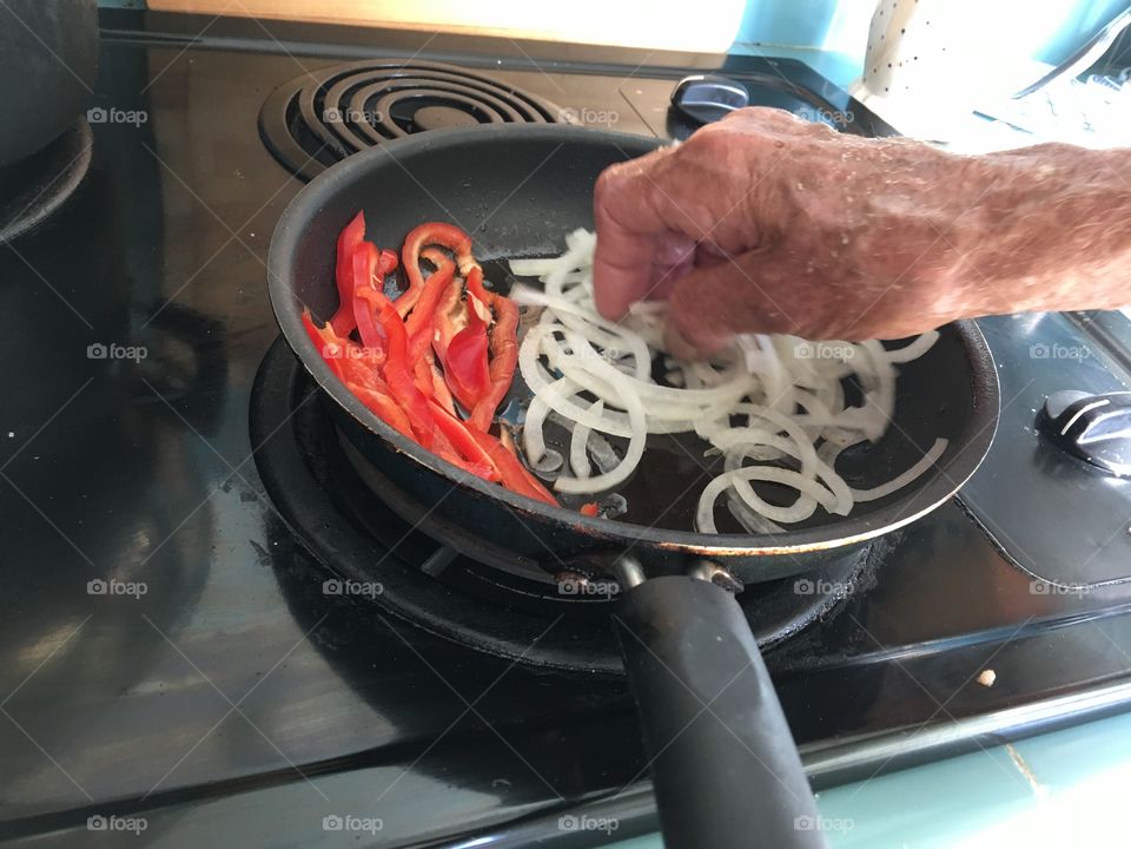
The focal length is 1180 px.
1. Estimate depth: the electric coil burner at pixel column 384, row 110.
52.9 cm
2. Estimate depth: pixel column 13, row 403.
37.7 cm
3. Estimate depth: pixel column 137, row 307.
42.0 cm
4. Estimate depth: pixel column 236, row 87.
54.0 cm
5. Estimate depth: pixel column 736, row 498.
40.9 cm
